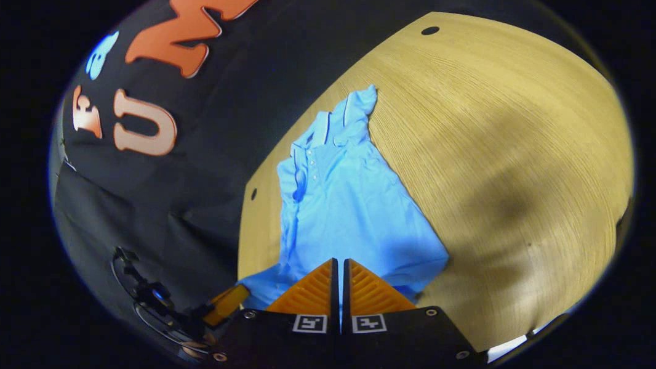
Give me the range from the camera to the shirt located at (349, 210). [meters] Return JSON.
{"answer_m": 0.286}
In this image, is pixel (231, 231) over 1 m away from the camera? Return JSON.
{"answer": false}
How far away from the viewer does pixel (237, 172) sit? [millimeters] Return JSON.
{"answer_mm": 796}
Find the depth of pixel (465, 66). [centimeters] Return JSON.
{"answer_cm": 19.4}
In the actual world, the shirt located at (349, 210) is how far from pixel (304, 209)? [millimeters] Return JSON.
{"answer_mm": 123}
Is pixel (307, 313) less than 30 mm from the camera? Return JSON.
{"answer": false}
